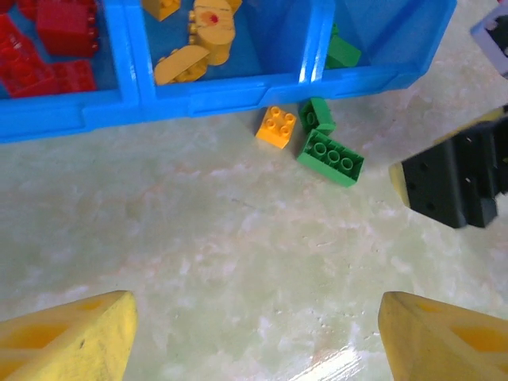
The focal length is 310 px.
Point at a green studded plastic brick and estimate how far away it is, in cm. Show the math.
Position in the image: (323, 155)
Opposite edges: (305, 144), (359, 174)
Size in the image = sqrt((359 - 305)**2 + (174 - 144)**2) = 62 px
Actual size ~ 6.3 cm
Depth = focal length * actual size / size in the image = 310 * 6.3 / 62 = 31.5 cm
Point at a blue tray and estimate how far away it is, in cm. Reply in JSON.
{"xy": [274, 67], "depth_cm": 32.2}
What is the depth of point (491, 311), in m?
0.34
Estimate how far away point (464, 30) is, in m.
0.48
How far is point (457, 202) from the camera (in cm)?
19.3
